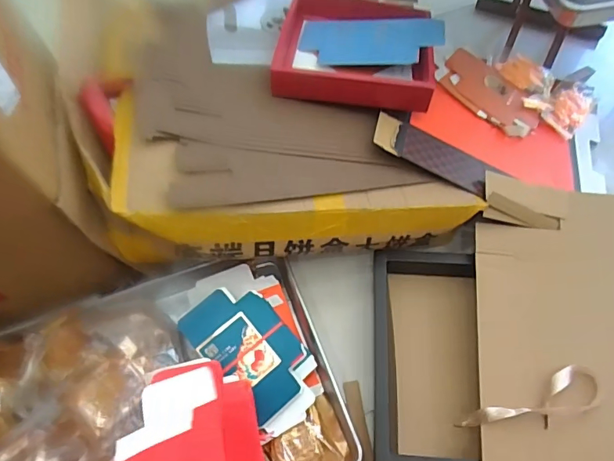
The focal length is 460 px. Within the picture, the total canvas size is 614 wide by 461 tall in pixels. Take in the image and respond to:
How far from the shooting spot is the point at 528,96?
3.295 ft

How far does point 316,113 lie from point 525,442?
0.602 m

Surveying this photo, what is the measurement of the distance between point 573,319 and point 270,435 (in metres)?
0.589

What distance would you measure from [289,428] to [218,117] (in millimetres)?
512

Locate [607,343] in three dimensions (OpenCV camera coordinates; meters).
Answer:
(0.523, 0.197, 0.805)

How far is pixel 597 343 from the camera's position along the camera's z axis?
0.819m

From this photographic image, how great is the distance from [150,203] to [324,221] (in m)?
0.258

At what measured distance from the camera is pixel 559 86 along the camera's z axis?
3.350ft

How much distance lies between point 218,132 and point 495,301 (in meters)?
0.521

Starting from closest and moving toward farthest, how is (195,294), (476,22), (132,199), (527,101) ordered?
(132,199) → (195,294) → (527,101) → (476,22)

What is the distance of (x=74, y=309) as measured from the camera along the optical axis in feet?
2.530

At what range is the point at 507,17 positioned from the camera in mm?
1157

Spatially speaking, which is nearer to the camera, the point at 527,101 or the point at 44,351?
the point at 44,351

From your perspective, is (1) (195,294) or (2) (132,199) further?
(1) (195,294)

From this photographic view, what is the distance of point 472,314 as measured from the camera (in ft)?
2.485

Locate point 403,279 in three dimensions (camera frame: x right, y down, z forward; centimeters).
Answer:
(17.8, 9.0, 85.2)

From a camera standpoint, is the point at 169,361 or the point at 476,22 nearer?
the point at 169,361

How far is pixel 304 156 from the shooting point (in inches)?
29.71

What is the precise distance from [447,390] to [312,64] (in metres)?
0.626

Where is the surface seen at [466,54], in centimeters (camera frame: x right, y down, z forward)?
(34.8, -38.4, 101.0)

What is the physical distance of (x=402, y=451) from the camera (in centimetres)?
70.3

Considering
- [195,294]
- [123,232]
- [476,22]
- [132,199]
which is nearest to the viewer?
[132,199]

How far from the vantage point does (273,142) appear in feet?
2.511
